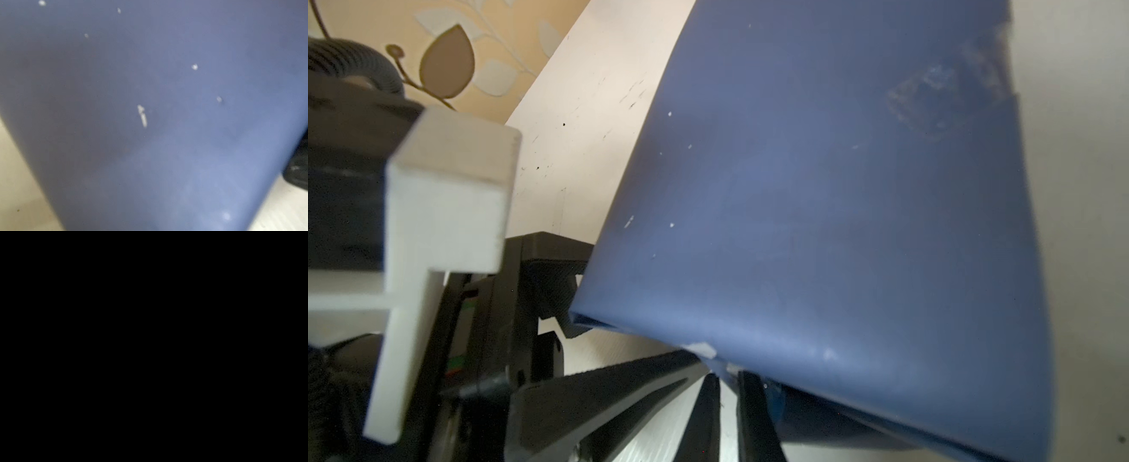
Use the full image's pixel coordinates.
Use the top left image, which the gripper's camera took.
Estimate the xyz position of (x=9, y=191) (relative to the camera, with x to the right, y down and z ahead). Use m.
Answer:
(-0.084, 0.041, 0.103)

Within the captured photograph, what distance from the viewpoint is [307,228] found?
4.40 inches

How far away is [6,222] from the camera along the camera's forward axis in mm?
98

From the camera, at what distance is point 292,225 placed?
11.2 cm

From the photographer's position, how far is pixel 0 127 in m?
0.115

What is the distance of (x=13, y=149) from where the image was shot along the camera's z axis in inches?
4.40

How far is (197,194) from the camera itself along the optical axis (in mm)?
76

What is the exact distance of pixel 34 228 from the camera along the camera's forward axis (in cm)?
9.9

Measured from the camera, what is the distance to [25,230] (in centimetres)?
9.8
